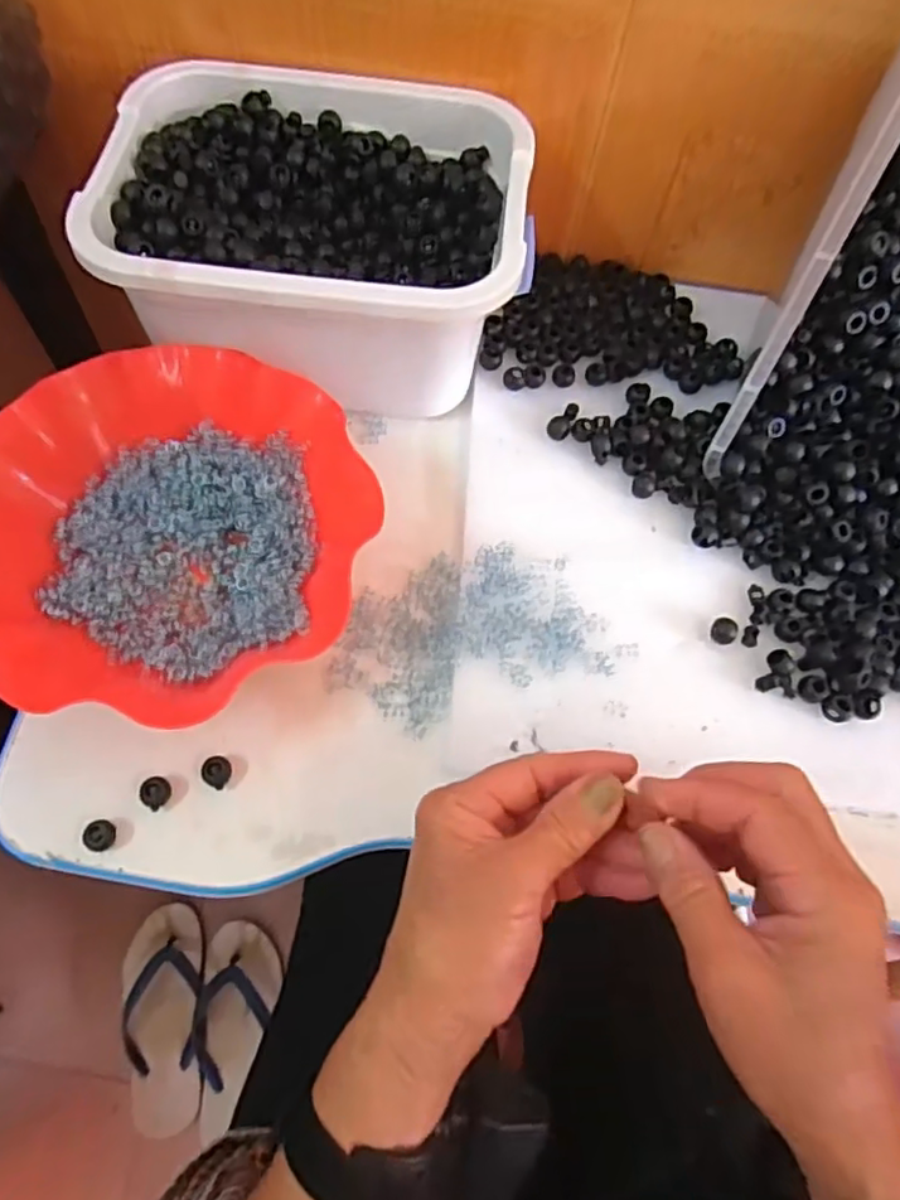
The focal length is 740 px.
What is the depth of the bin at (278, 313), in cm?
47.5
